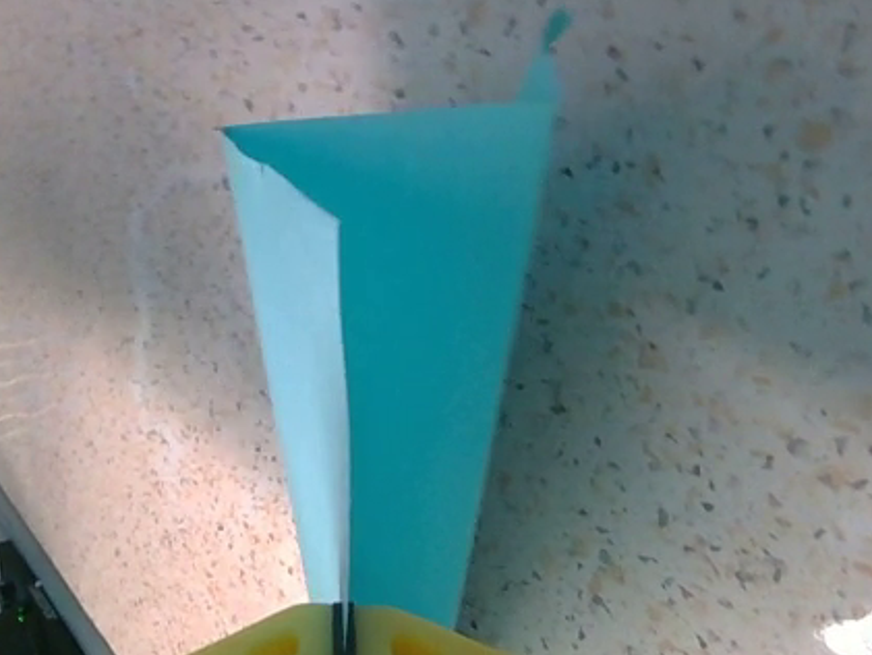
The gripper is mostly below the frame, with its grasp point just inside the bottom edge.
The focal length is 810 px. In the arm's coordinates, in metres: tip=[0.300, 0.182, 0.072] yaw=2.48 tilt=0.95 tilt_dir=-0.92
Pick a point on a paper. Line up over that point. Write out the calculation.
Paper: at (431, 376)
Where the gripper would land: (680, 496)
Offset right in the picture ≈ -0.034 m
Offset up in the picture ≈ 0.017 m
Picture right, in the arm's axes = (cos(yaw), sin(yaw)) = (cos(2.48), sin(2.48)) = (-0.789, 0.614)
Picture up, in the arm's axes = (-sin(yaw), cos(yaw)) = (-0.614, -0.789)
Move = offset right × picture right + offset up × picture up = -0.034 × (-0.789, 0.614) + 0.017 × (-0.614, -0.789) = (0.016, -0.034) m
Goal = tip + move = (0.300, 0.182) + (0.016, -0.034) = (0.316, 0.148) m
Distance to move = √(0.016² + (-0.034)²) = 0.038 m
Already lined up (within 0.02 m)? 0.038 ≥ 0.02, so no
